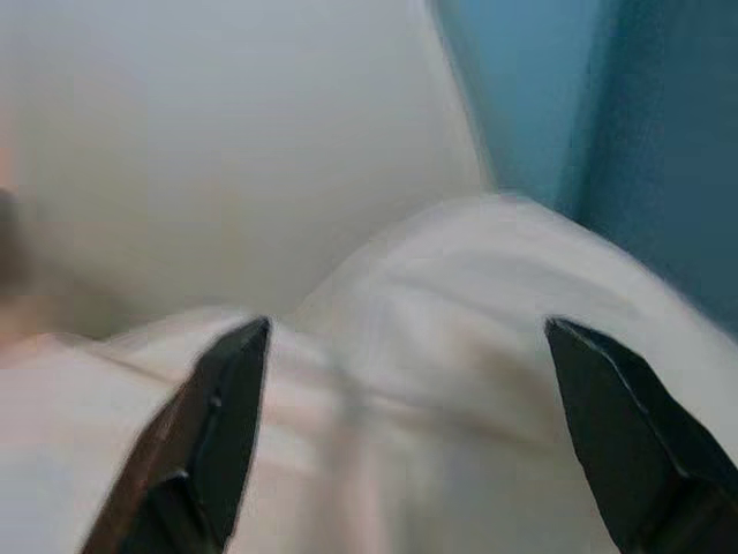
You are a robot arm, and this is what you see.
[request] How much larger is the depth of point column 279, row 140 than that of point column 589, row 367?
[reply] ~0.231 meters
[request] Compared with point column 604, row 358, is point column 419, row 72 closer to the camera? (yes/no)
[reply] no
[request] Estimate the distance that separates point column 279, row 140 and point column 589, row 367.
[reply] ~0.276 meters
